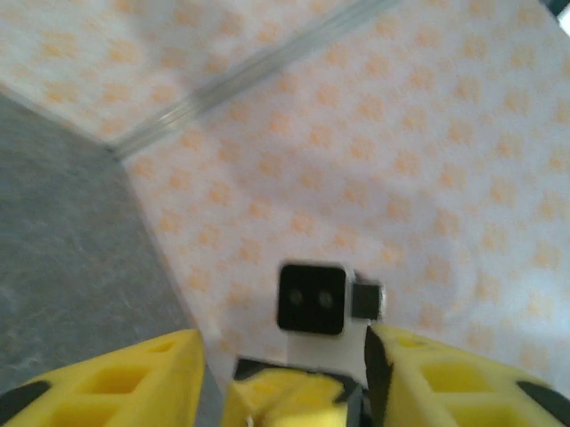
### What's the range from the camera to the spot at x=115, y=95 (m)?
~0.652 metres

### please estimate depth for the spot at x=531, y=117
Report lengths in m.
~0.696 metres

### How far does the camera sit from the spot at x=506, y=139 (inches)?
~27.5 inches

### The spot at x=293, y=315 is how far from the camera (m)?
~0.203 metres

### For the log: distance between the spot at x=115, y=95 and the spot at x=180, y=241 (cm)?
~31.4 centimetres

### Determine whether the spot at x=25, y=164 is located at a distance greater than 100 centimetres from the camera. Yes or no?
no

